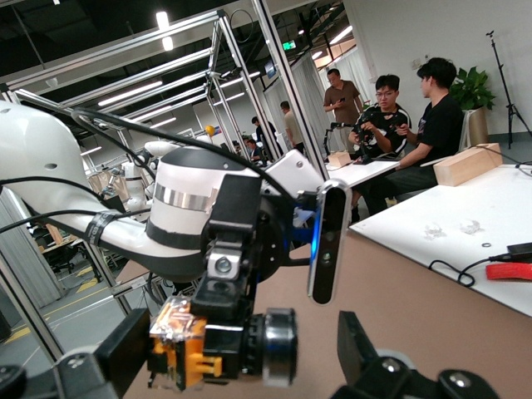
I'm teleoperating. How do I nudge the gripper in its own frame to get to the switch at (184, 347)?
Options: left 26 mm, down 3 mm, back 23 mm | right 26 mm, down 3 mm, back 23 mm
left 26 mm, down 3 mm, back 23 mm

